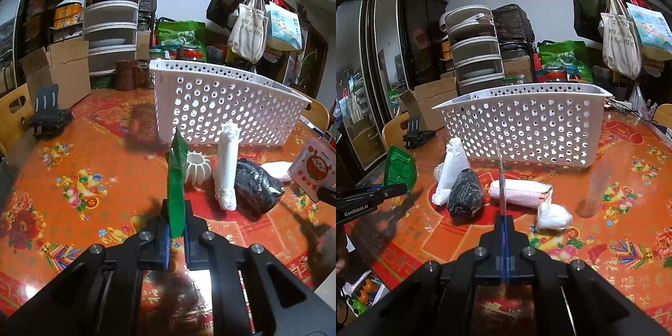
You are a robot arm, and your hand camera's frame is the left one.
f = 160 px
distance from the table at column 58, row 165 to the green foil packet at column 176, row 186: 21.9 cm
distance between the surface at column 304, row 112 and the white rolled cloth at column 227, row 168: 88.0 cm
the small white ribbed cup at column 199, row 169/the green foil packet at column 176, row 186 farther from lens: The small white ribbed cup
